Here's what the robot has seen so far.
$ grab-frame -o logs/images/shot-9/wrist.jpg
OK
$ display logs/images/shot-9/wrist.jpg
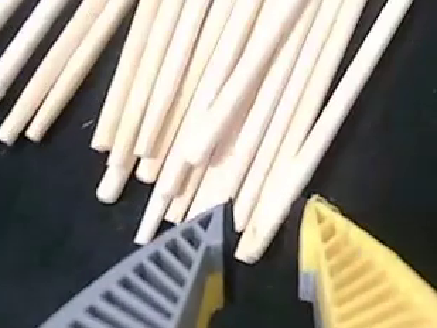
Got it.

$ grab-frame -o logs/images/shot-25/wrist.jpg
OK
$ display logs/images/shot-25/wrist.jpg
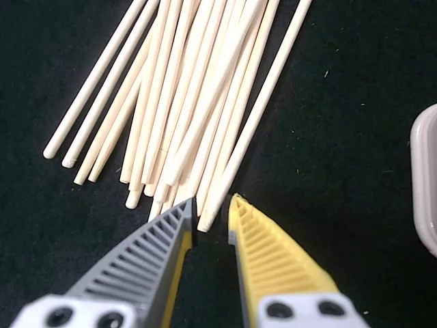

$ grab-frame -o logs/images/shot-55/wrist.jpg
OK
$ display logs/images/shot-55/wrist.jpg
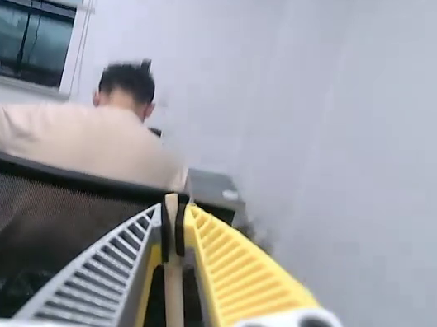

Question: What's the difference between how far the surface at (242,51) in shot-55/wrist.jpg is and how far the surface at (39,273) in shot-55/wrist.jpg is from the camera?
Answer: 1662 millimetres

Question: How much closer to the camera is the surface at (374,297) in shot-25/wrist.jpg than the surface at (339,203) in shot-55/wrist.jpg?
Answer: 1434 millimetres

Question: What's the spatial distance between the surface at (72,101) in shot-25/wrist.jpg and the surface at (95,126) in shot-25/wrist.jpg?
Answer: 21 millimetres

